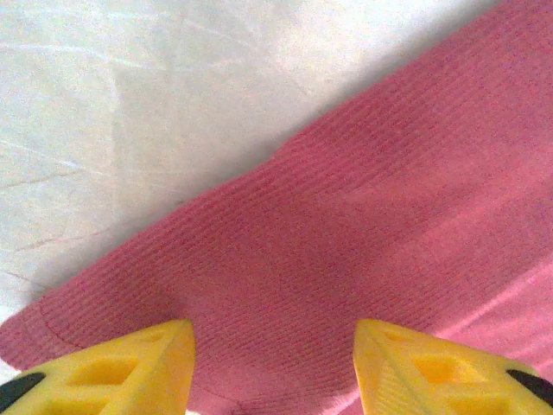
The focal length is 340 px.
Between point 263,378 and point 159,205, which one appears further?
point 263,378

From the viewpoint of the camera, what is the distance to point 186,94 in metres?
0.07

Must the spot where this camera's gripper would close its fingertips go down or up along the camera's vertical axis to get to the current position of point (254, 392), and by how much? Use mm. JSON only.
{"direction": "down", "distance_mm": 30}

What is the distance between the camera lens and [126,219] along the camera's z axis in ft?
0.28

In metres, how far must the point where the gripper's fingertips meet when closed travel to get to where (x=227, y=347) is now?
0.02

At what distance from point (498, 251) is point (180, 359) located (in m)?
0.10

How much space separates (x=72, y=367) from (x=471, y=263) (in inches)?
4.38

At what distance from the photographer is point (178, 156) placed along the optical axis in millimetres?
79

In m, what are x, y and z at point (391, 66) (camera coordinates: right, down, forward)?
(0.026, -0.031, 0.073)

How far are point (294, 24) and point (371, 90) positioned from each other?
2.2 cm

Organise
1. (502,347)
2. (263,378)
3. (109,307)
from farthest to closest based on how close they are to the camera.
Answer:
(502,347) → (263,378) → (109,307)

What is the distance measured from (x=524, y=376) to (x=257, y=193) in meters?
0.06

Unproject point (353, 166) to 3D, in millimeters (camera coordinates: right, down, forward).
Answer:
(20, -10, 84)

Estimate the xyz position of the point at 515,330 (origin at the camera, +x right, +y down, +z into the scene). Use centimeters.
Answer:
(9.8, 4.9, 13.4)

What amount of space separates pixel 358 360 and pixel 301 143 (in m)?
0.06

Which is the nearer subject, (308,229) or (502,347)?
(308,229)

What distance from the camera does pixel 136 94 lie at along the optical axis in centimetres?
7.0

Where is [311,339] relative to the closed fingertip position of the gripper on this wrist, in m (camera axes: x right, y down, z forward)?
(0.012, 0.007, 0.016)

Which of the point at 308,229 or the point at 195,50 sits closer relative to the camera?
the point at 195,50

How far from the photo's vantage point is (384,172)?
0.279 feet

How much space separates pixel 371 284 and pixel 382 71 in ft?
0.20

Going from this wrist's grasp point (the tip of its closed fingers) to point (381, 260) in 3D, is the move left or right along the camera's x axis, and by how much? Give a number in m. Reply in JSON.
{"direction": "right", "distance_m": 0.032}

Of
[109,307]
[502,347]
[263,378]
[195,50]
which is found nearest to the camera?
[195,50]

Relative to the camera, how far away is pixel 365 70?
73 millimetres

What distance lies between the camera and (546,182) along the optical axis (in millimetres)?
96

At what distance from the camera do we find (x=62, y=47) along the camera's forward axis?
64 millimetres

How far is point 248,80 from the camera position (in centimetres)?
7.1
